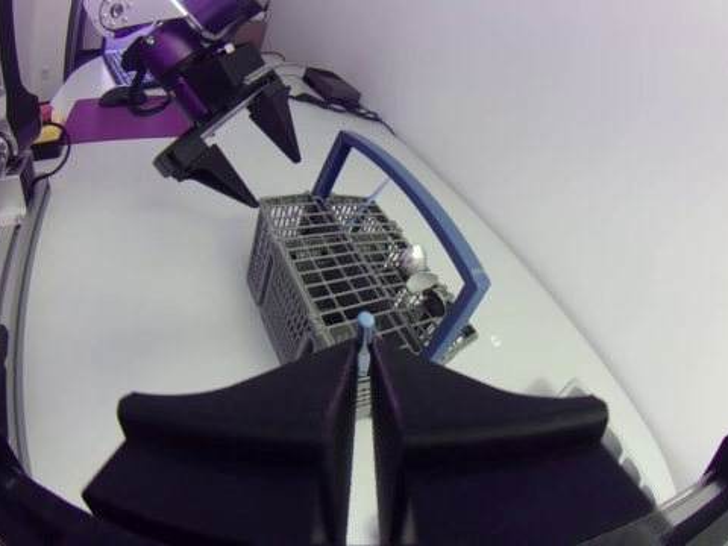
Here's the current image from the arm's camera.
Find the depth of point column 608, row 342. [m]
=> 0.578 metres.
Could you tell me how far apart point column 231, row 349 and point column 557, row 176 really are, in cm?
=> 68.6 centimetres.
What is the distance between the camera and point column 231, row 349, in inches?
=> 13.4 inches.
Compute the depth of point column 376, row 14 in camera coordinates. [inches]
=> 38.3 inches.
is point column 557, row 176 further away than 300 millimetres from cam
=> Yes.
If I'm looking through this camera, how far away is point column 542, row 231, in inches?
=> 26.9 inches.
